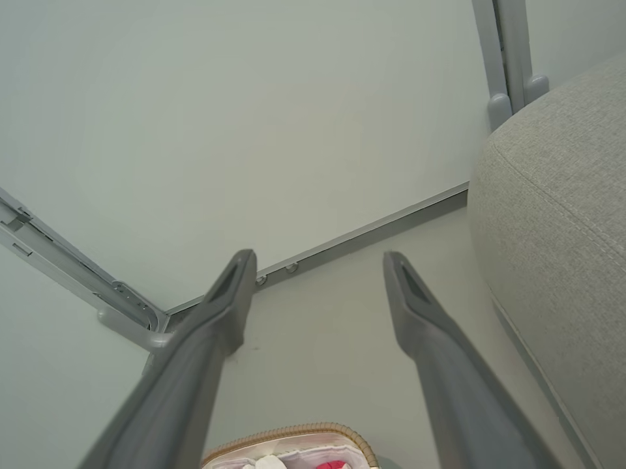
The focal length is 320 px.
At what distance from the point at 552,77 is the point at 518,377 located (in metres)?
0.509

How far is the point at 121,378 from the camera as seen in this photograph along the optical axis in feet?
2.262

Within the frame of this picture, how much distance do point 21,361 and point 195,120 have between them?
20.70 inches

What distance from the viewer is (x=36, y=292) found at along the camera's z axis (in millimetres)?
601

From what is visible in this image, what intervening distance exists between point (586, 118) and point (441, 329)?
0.306m

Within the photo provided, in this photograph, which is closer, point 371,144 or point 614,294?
point 614,294

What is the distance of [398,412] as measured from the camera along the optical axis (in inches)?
19.80

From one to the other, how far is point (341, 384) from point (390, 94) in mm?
530

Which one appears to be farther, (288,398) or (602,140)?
(288,398)

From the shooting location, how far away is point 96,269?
77.6cm

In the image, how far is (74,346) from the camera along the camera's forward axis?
62.6 cm

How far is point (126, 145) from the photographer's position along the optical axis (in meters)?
0.598

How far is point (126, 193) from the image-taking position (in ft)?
2.171

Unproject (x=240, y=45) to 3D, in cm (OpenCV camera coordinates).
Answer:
(-11.7, -30.5, 50.7)

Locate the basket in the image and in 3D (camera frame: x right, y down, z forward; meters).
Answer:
(289, 436), at (-0.031, 0.262, 0.410)

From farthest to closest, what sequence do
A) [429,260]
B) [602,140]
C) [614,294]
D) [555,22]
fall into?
[429,260], [555,22], [602,140], [614,294]

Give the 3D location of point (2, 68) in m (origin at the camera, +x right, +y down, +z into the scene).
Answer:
(-0.513, -0.276, 0.493)

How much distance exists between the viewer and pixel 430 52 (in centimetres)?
52.6
